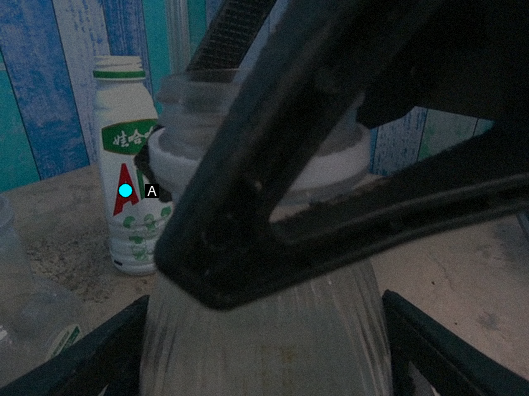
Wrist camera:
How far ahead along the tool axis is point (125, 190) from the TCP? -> ~181 mm
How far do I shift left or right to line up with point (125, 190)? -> 124 mm to the left
